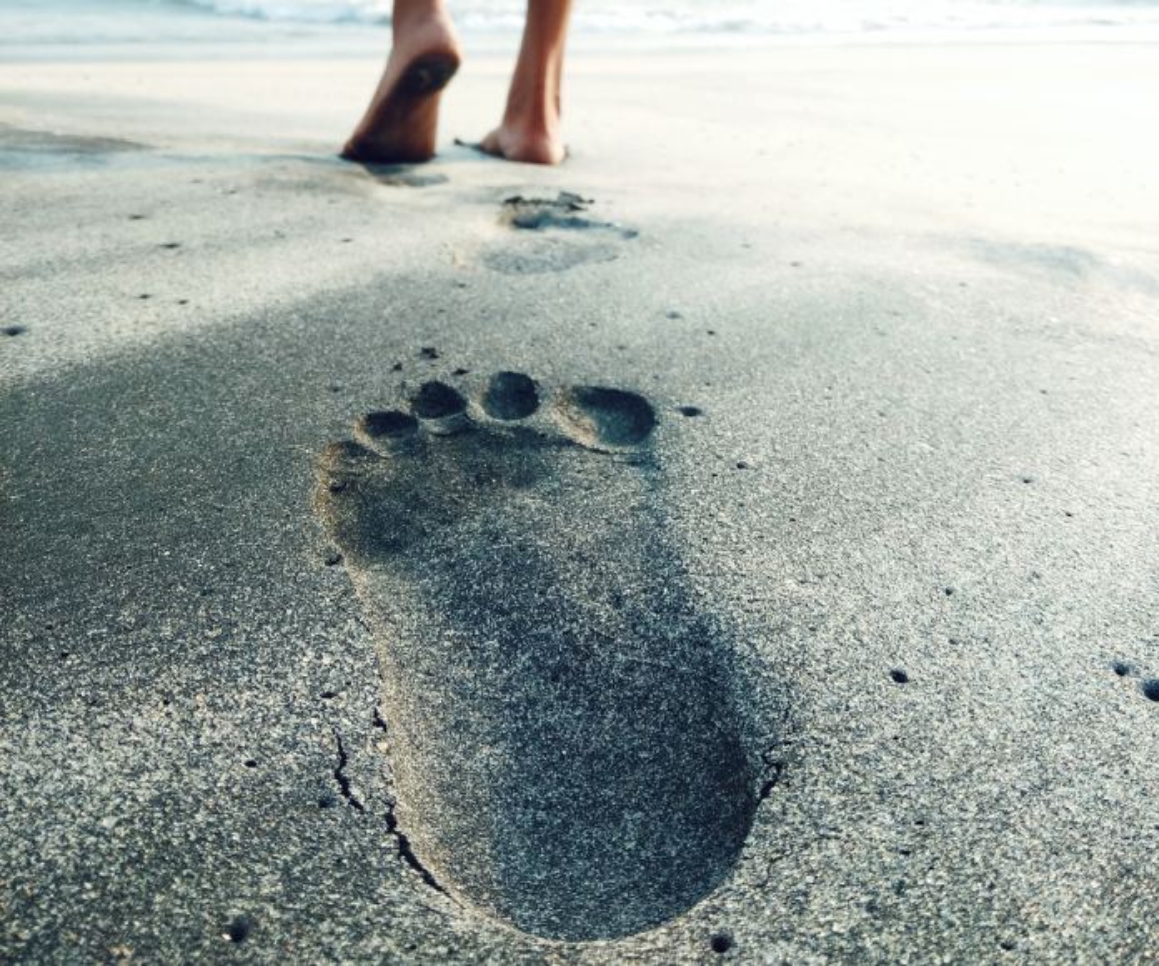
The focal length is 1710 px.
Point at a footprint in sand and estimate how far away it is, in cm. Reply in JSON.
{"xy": [542, 657], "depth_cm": 49.9}
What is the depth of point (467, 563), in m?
0.524
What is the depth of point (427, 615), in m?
0.507
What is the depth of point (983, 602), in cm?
51.2
